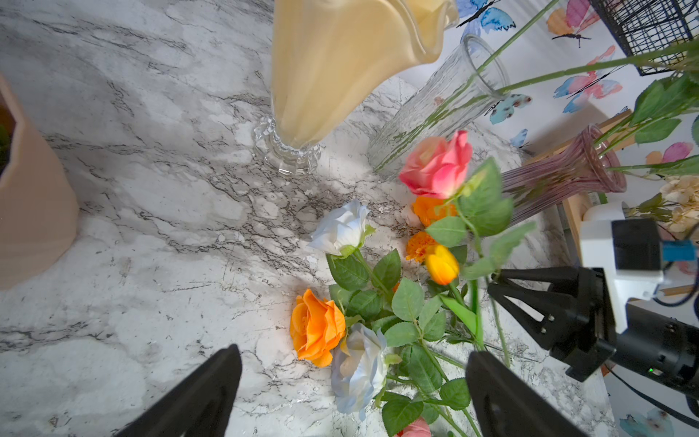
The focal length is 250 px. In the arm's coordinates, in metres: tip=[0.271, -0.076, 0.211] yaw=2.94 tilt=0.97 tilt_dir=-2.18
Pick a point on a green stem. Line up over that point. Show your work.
Green stem: pixel (464, 410)
Spot straight below the gripper: (259, 344)
Error right in the picture ~ 0.265 m
Error up in the picture ~ -0.080 m
Picture right, in the arm's axes = (cos(yaw), sin(yaw)) = (cos(2.94), sin(2.94)) = (-0.980, 0.200)
Picture up, in the arm's axes = (-sin(yaw), cos(yaw)) = (-0.200, -0.980)
Move = error right * picture right + error up * picture up = 0.265 * (-0.980, 0.200) + (-0.080) * (-0.200, -0.980) = (-0.244, 0.131) m
Goal = tip + move = (0.271, -0.076) + (-0.244, 0.131) = (0.027, 0.055) m
Distance to move = sqrt((-0.244)**2 + 0.131**2) = 0.277 m
Lined up already (within 0.02 m)? 0.277 >= 0.02, so no
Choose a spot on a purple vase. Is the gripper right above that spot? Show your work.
Purple vase: pixel (540, 184)
Spot straight below the gripper: (259, 344)
Error right in the picture ~ 0.348 m
Error up in the picture ~ 0.199 m
Picture right, in the arm's axes = (cos(yaw), sin(yaw)) = (cos(2.94), sin(2.94)) = (-0.980, 0.200)
Picture up, in the arm's axes = (-sin(yaw), cos(yaw)) = (-0.200, -0.980)
Move = error right * picture right + error up * picture up = 0.348 * (-0.980, 0.200) + 0.199 * (-0.200, -0.980) = (-0.381, -0.125) m
Goal = tip + move = (0.271, -0.076) + (-0.381, -0.125) = (-0.110, -0.201) m
Distance to move = sqrt((-0.381)**2 + (-0.125)**2) = 0.401 m
Lined up (within 0.02 m)? 0.401 >= 0.02, so no
